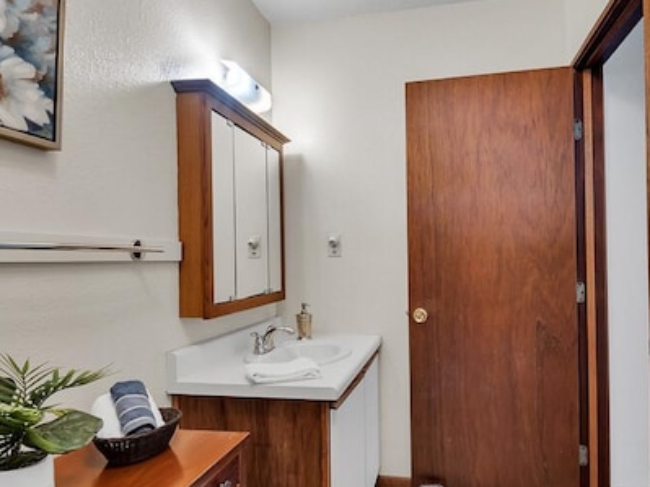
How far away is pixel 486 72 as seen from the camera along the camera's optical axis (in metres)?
2.31

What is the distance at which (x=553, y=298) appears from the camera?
201cm

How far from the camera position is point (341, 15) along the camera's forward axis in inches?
99.8

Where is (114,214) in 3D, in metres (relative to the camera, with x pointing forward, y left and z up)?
(1.44, 0.62, 0.08)

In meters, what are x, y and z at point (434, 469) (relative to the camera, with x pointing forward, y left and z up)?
(2.14, -0.56, -1.16)

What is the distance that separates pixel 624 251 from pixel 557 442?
99cm

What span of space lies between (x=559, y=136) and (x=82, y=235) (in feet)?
6.57

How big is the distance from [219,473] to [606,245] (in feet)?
6.43

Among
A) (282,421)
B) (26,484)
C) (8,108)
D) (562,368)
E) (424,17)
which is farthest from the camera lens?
(424,17)

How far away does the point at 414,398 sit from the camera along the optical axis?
220 centimetres

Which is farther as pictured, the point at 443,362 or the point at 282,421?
the point at 443,362

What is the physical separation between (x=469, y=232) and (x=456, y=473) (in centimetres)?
122

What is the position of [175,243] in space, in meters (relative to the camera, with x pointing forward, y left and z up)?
(1.67, 0.53, -0.01)

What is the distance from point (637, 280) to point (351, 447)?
159 centimetres

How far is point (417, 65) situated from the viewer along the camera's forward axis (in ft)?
7.91

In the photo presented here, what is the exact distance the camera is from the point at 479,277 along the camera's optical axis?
212 cm

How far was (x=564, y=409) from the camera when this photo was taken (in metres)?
1.96

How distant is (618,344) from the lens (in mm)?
1998

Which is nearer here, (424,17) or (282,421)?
(282,421)

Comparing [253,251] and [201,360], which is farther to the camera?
[253,251]

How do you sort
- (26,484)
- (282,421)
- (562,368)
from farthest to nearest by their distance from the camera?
1. (562,368)
2. (282,421)
3. (26,484)

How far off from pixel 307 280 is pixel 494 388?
115 cm

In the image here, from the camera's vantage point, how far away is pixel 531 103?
82.6 inches
